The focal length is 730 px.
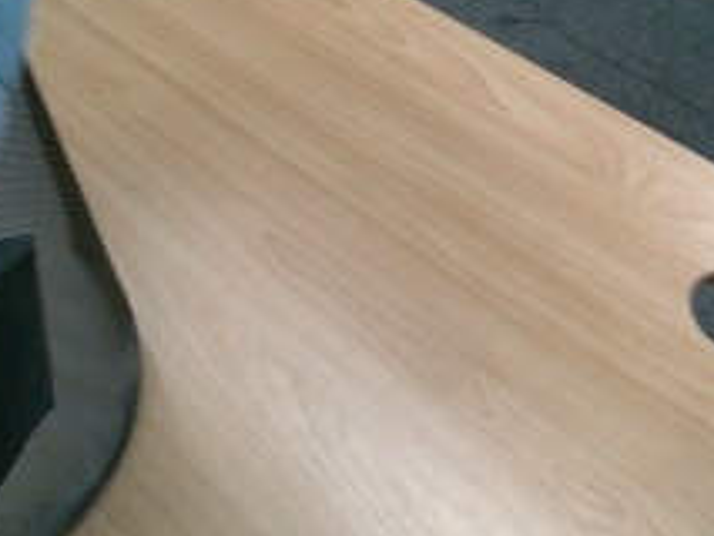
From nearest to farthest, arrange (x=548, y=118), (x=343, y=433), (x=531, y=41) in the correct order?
(x=343, y=433)
(x=548, y=118)
(x=531, y=41)

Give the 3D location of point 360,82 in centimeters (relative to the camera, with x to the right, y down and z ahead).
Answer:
(0.2, -12.3, 47.4)

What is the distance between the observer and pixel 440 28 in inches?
19.65

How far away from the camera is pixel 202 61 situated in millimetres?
480

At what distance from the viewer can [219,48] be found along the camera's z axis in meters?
0.49

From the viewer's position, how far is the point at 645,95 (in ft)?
4.26

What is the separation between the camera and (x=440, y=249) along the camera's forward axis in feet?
1.36

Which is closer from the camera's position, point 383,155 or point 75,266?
point 75,266

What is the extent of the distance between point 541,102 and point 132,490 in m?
0.33

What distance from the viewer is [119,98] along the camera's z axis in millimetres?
463

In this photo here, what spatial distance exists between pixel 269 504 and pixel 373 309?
0.368ft

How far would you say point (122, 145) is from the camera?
444 millimetres

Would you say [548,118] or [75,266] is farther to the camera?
[548,118]

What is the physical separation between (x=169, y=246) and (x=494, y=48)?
25.6cm

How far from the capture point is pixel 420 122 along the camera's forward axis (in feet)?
1.51

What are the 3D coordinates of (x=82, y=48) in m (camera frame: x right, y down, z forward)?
(-0.189, -0.151, 0.484)

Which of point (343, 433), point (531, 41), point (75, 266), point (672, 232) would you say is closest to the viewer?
point (75, 266)

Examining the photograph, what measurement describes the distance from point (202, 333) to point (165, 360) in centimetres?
2.3

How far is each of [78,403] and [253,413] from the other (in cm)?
8.9

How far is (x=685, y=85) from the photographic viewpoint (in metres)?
1.31

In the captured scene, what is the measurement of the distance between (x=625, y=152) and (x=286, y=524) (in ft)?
0.97

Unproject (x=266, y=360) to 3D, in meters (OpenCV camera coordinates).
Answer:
(-0.047, 0.047, 0.380)
